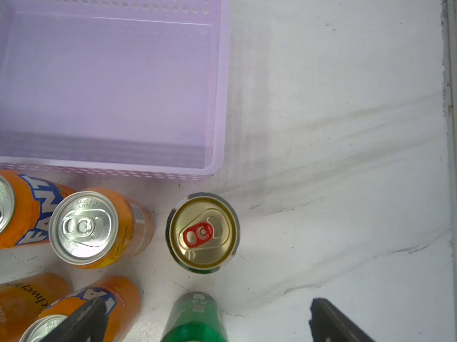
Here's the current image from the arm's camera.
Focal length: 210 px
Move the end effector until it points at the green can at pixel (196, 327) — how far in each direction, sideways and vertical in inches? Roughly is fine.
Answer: left by 0 inches, down by 3 inches
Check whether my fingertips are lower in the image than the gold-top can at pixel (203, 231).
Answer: yes
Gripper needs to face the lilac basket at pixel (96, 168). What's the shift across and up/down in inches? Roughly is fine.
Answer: left by 5 inches, up by 0 inches
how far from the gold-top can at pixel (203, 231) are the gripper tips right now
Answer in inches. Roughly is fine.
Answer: 3 inches
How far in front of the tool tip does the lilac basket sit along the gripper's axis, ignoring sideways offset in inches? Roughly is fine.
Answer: 6 inches
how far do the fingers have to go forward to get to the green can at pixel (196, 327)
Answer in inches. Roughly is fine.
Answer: 2 inches
